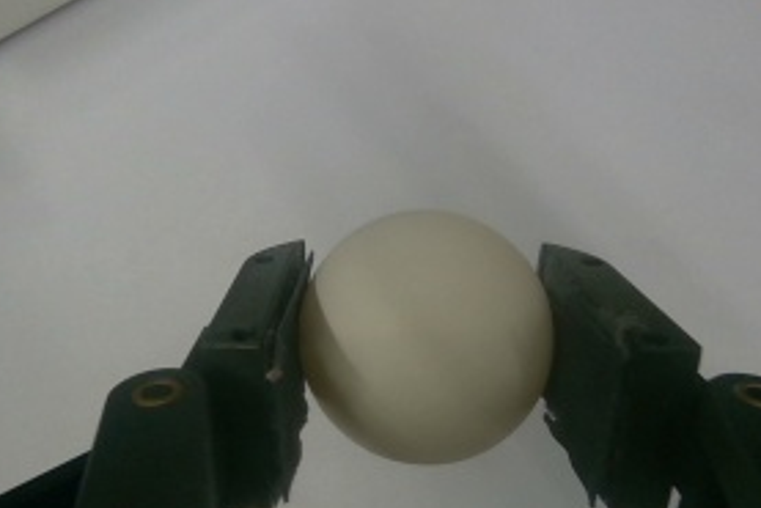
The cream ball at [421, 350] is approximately 3.7 centimeters in width.
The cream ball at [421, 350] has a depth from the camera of 8.4 centimeters.
